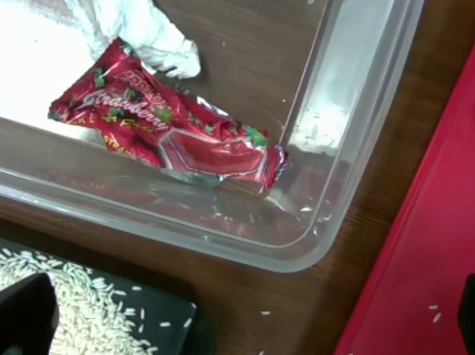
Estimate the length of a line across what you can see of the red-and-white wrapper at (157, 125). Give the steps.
True size: about 9.8 cm
Edge pixels: (82, 77), (243, 180)
Size in the image = sqrt((243 - 82)^2 + (180 - 77)^2) = 191 px
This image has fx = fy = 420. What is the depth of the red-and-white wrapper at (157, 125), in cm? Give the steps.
Depth = focal length * true size / size in the image = 420 * 9.8 / 191 = 21.5 cm
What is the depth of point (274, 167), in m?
0.23
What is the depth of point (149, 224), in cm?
14.9
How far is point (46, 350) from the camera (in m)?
0.09
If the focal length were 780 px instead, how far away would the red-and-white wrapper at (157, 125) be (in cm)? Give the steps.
Depth = focal length * true size / size in the image = 780 * 9.8 / 191 = 40.0 cm
